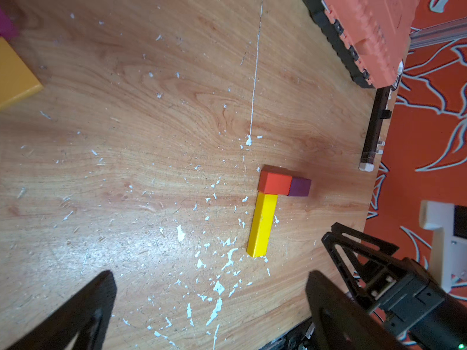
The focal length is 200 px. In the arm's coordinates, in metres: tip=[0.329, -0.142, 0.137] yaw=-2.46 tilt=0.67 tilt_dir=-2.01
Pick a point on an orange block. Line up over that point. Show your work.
Orange block: pixel (273, 183)
Where the gripper would land: (138, 204)
Offset right in the image ≈ 0.188 m
Offset up in the image ≈ -0.005 m (measured in the arm's xy plane; from this camera angle, the point appears above the landing spot)
Image right, in the arm's axes = (cos(yaw), sin(yaw)) = (cos(-2.46), sin(-2.46)) = (-0.777, -0.630)
Image up, in the arm's axes = (-sin(yaw), cos(yaw)) = (0.630, -0.777)
Move = offset right × image right + offset up × image up = 0.188 × (-0.777, -0.630) + (-0.005) × (0.630, -0.777) = (-0.149, -0.115) m
New position = tip + move = (0.329, -0.142) + (-0.149, -0.115) = (0.180, -0.257) m
Distance to move = √((-0.149)² + (-0.115)²) = 0.188 m
Lined up before moving (within 0.02 m)? 0.188 ≥ 0.02, so no
